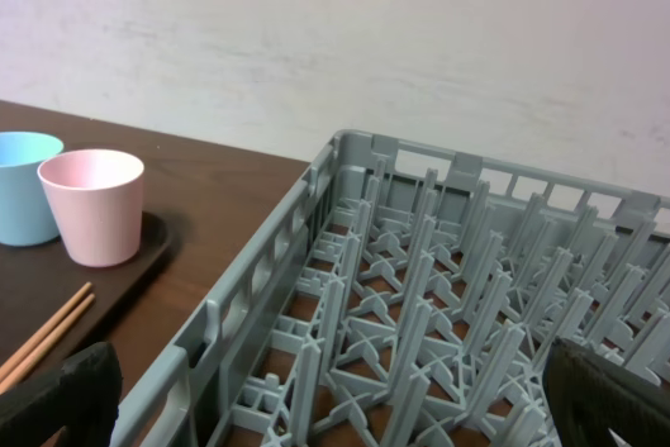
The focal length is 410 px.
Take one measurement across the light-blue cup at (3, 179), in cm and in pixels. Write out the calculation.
Actual size ≈ 9.7 cm
Endpoints: (0, 242), (6, 132)
Apparent size = √((6 - 0)² + (242 - 132)²) = 110 px
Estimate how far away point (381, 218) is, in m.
0.492
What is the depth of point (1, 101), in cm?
65.7
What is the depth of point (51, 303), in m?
0.314
